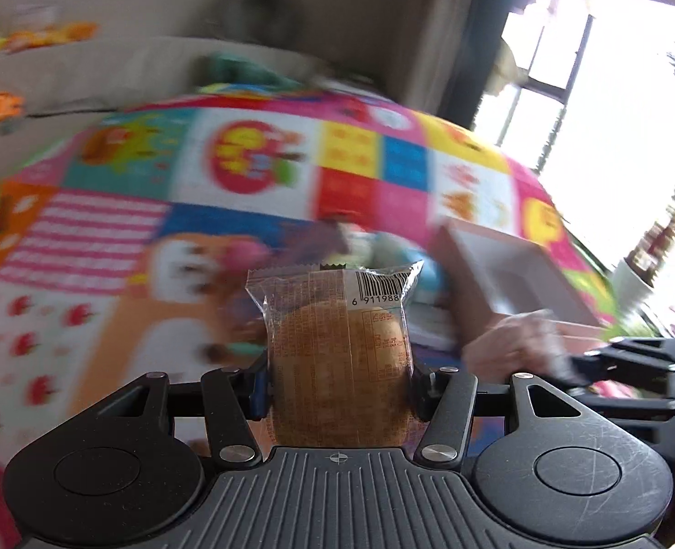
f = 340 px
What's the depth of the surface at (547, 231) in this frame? 61.5 cm.
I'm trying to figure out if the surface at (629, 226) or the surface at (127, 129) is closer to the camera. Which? The surface at (127, 129).
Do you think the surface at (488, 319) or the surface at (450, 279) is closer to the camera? The surface at (488, 319).
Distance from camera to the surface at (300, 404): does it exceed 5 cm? Yes.
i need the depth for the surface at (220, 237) 38.1 cm.
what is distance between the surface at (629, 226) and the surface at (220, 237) 248.4 cm.
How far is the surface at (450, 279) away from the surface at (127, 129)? 51.2 cm.
